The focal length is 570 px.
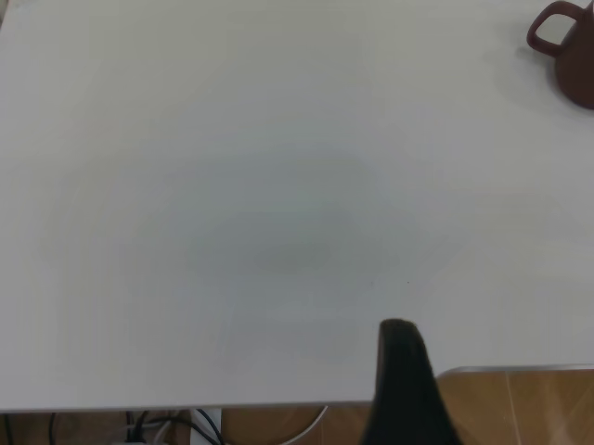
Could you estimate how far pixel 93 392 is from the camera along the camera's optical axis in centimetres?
45.5

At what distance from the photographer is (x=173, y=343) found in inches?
18.55

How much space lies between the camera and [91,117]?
56.7cm

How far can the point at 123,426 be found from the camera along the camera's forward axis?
1354 millimetres

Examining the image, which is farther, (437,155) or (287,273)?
(437,155)

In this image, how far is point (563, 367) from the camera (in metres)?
0.468

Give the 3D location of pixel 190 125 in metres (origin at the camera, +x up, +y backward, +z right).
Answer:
(0.103, -0.563, -0.111)

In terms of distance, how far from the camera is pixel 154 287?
1.613ft

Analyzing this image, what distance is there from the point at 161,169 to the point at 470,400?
3.672ft

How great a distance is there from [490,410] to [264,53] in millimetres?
1119

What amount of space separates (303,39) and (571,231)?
13.01 inches

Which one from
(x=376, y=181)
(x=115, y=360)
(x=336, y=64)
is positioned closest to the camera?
(x=115, y=360)

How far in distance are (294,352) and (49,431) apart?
1127mm

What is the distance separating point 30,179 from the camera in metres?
0.537

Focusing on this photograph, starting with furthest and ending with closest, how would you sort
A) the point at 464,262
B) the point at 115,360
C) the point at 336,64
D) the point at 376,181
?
the point at 336,64 > the point at 376,181 > the point at 464,262 > the point at 115,360

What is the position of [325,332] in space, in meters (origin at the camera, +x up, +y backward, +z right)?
(-0.087, -0.475, 0.018)

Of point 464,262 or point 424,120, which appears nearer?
point 464,262

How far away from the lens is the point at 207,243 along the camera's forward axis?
1.670ft

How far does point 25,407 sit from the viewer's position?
0.450 meters

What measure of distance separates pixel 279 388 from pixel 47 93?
1.240ft

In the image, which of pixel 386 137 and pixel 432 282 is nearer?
pixel 432 282

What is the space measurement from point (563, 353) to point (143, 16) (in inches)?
21.01

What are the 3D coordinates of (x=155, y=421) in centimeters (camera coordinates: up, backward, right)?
(-45.8, -136.4, -35.2)
